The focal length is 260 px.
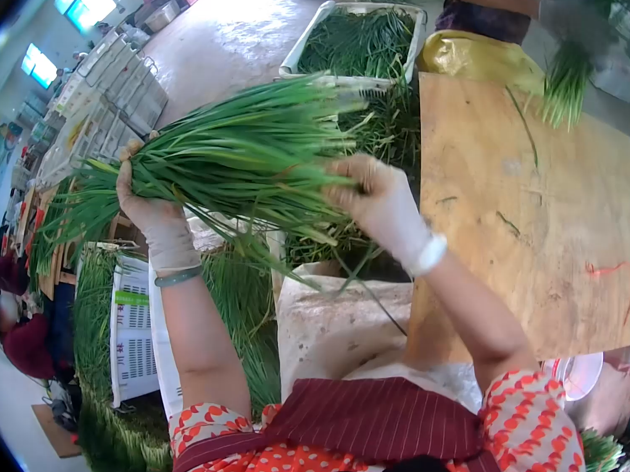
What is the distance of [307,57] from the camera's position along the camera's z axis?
2.742ft

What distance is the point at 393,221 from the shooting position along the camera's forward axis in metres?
0.224

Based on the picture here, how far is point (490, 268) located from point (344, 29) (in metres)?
1.081

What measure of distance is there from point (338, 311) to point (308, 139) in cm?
28.1

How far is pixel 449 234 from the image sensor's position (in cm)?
37.0

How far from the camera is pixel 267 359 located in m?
0.676

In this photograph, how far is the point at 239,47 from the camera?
1569 mm

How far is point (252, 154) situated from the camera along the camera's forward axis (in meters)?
0.217

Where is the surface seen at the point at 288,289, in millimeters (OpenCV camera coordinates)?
(-52, 102, 490)

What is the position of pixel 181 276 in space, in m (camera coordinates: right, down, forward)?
(-0.154, 0.045, 0.266)

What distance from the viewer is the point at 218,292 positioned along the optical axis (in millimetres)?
767

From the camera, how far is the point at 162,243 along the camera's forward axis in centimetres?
25.7

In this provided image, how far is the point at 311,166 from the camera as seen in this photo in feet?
0.757

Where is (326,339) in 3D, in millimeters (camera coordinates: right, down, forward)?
(17, 169, 401)

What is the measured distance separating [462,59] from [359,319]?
30.59 inches
